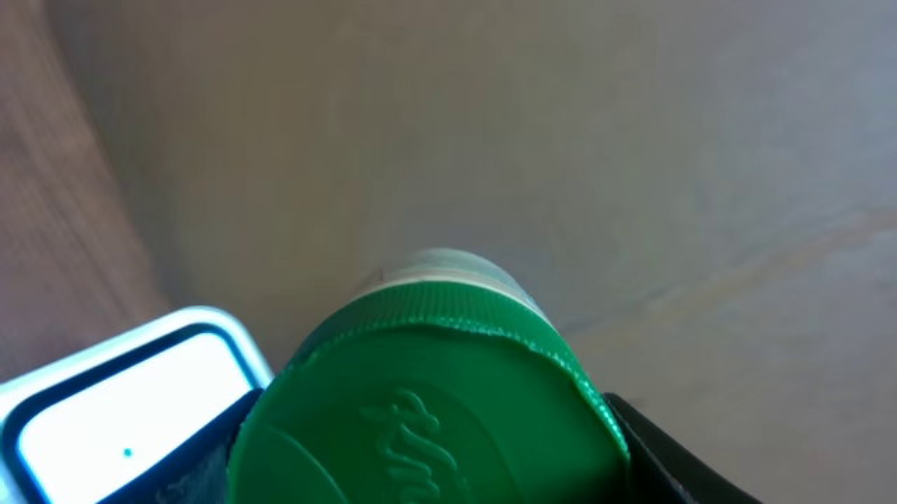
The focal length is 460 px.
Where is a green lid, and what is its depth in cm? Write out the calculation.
Pixel: (437, 406)
Edges: (265, 392), (596, 392)
Apparent size = 596 - 265 = 331 px
Physical size ~ 5.1 cm
Depth = focal length * physical size / apparent size = 460 * 5.1 / 331 = 7.1 cm
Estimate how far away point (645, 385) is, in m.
0.222
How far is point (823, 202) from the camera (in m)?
0.196
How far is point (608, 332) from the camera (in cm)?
22.6
